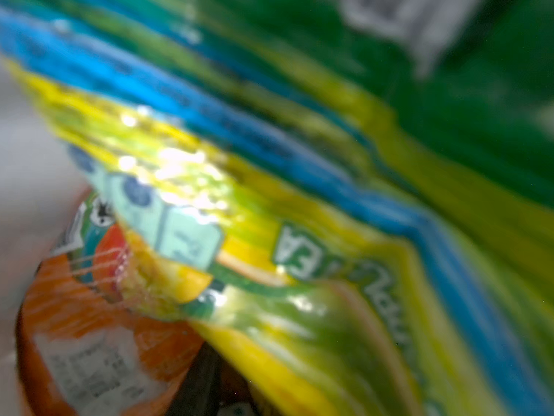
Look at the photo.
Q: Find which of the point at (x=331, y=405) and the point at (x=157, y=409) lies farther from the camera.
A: The point at (x=157, y=409).
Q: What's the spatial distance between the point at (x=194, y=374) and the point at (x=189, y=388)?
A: 0.5 cm.
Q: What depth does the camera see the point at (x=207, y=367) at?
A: 7.5 cm.
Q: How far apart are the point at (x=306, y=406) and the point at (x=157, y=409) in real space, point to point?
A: 5.0 cm.
